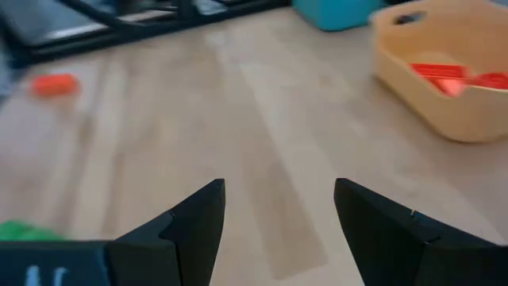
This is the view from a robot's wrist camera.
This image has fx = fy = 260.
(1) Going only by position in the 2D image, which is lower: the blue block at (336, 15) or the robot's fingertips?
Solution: the robot's fingertips
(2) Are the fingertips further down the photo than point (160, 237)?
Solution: no
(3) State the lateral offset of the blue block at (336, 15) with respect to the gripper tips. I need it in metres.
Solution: right by 0.131 metres
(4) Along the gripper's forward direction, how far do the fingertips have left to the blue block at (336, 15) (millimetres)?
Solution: 406 millimetres
